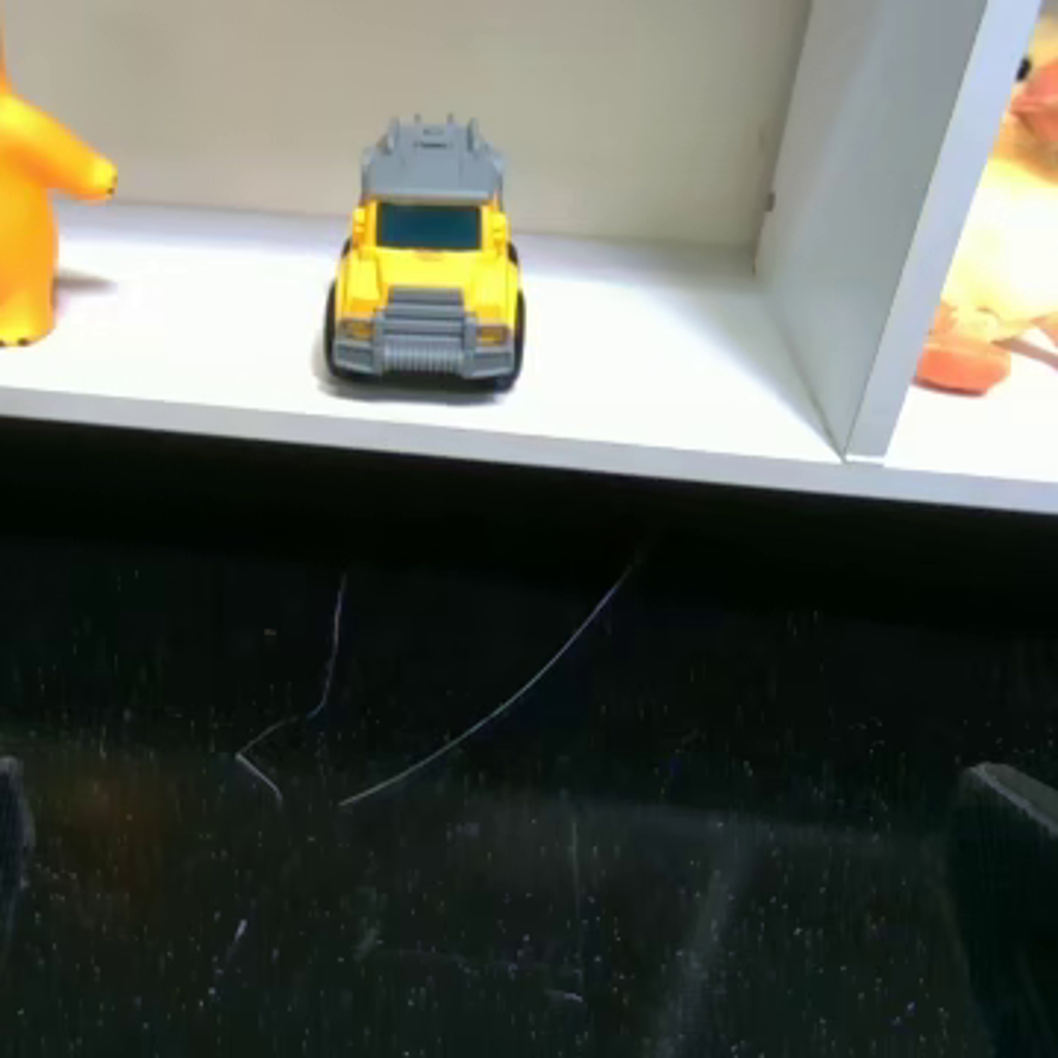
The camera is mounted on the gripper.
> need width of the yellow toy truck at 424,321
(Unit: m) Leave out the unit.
0.053
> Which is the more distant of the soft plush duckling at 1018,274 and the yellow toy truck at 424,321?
soft plush duckling
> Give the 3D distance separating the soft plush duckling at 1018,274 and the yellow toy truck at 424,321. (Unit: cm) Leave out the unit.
21.5
